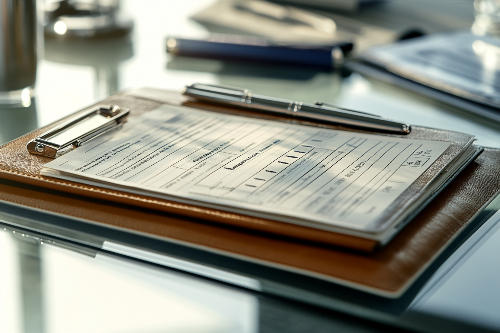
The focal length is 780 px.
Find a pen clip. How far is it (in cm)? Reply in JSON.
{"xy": [342, 108], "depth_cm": 44.9}
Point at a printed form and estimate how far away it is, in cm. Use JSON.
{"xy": [255, 165], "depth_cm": 38.0}
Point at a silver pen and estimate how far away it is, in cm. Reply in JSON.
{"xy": [294, 107], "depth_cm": 45.5}
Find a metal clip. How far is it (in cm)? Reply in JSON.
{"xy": [78, 130], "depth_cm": 41.7}
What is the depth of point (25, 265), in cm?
35.3
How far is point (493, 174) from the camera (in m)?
0.396
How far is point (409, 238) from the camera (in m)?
0.342
